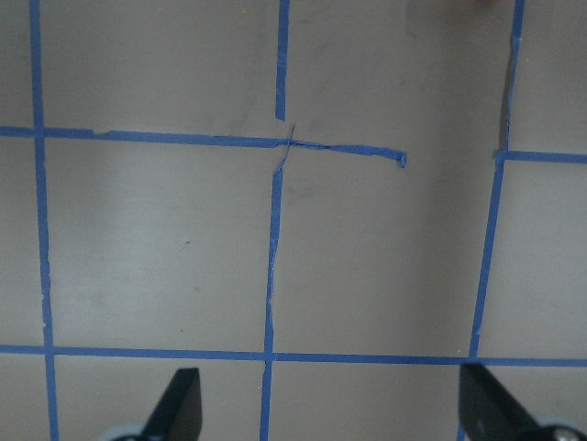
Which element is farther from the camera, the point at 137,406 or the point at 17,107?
the point at 137,406

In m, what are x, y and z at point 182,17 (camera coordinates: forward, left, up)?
(0.420, 0.111, 0.201)

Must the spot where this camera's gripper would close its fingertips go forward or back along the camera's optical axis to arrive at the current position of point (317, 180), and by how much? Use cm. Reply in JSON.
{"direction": "forward", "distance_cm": 29.4}

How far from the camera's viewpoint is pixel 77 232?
454mm

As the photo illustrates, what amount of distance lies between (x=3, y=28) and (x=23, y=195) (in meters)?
0.164

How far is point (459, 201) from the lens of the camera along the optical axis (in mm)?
465

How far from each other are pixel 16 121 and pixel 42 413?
32.9 centimetres

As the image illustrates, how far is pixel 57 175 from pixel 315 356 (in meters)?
0.343

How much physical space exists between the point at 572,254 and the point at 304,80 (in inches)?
14.11

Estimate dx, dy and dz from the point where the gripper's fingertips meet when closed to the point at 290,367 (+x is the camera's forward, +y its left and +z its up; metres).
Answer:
(0.332, 0.017, -0.110)

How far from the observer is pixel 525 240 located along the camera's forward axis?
47.6 centimetres

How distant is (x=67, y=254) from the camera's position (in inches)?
18.03

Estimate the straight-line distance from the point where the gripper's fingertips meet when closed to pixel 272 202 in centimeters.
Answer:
30.9

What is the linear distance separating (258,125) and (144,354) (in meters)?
0.285

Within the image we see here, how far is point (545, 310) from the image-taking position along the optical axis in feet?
1.616

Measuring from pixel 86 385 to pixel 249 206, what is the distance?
0.280 m

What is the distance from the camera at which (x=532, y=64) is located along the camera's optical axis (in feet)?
1.447

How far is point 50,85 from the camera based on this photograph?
42.6cm

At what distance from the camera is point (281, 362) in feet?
1.609

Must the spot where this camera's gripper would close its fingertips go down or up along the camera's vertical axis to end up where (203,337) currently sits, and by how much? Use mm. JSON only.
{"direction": "down", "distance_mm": 73}

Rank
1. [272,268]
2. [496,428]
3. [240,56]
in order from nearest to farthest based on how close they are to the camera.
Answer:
1. [496,428]
2. [240,56]
3. [272,268]

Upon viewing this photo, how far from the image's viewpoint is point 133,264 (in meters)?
0.463

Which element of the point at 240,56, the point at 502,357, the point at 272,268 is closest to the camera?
the point at 240,56

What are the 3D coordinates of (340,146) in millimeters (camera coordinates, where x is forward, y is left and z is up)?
(449, -48, 79)

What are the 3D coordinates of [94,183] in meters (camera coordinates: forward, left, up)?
(0.446, 0.210, 0.041)
